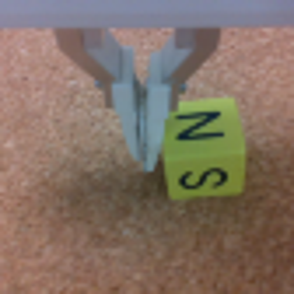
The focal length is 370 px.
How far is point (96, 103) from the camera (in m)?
0.228
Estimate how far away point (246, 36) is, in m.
0.254
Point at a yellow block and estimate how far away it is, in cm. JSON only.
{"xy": [204, 152], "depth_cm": 15.6}
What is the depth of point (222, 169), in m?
0.164
